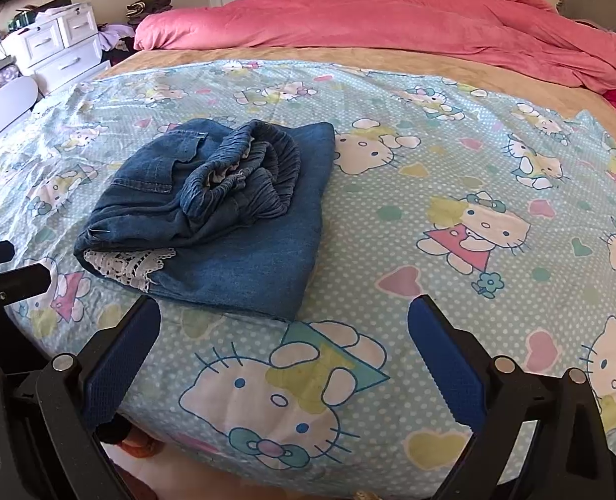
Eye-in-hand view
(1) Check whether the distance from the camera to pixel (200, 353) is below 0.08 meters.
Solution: no
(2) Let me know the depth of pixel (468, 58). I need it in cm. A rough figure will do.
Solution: around 61 centimeters
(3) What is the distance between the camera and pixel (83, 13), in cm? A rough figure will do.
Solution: around 94 centimeters
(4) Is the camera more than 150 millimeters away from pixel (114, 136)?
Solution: yes
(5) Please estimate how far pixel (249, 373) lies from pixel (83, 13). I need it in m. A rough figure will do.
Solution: around 1.95 meters
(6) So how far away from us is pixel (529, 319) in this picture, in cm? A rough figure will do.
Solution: around 17 centimeters
